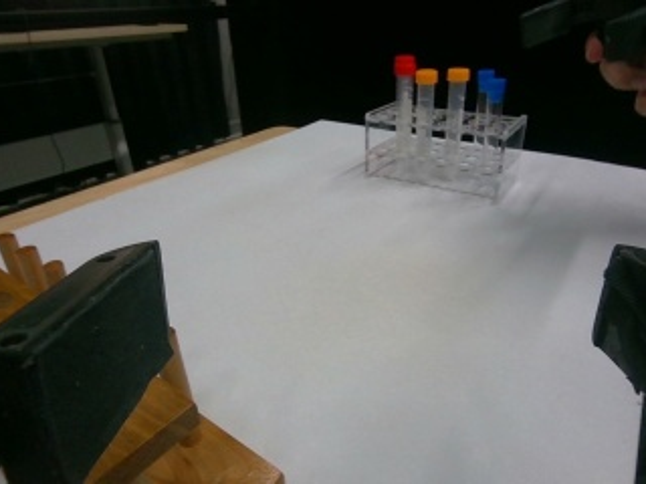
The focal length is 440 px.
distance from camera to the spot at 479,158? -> About 47.2 cm.
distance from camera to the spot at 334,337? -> About 27.2 cm.
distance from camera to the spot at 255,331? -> About 28.1 cm.
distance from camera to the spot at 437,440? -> About 20.4 cm.
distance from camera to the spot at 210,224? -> About 41.8 cm.
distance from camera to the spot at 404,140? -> About 48.1 cm.
